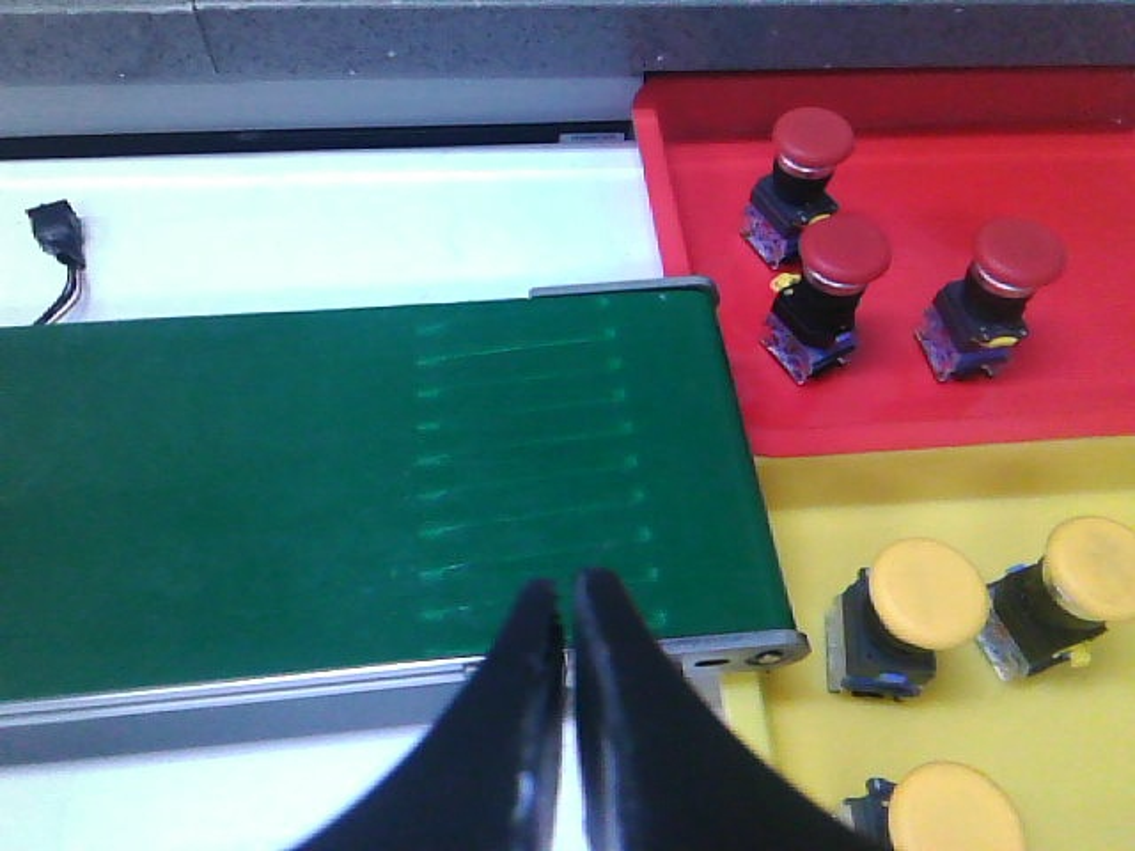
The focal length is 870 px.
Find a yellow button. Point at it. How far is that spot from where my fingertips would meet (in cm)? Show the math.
Where the fingertips would meet: at (584, 644), depth ≈ 11.7 cm
Yellow button: at (928, 593), depth ≈ 28.5 cm
Ahead = object depth - fingertip depth = 28.5 - 11.7 = 16.8 cm
Right of the fingertips ≈ 11.6 cm
Down from the fingertips ≈ 2.9 cm
Straight-line distance = √(ahead² + right² + down²) = √(16.8² + 11.6² + 2.9²) = 20.6 cm
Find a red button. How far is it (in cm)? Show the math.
Pixel: (813, 137)
Opposite edges: (774, 138), (853, 138)
Size in pixels = 853 - 774 = 79 px
True size ≈ 3.6 cm
Distance from the camera = focal length × true size / size in pixels = 870 × 3.6 / 79 = 39.6 cm
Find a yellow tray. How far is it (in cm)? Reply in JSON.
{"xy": [1050, 736], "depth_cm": 33.3}
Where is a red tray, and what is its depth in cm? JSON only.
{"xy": [960, 149], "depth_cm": 52.0}
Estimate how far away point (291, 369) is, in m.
0.338
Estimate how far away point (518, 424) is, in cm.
32.8
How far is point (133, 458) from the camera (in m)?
0.314
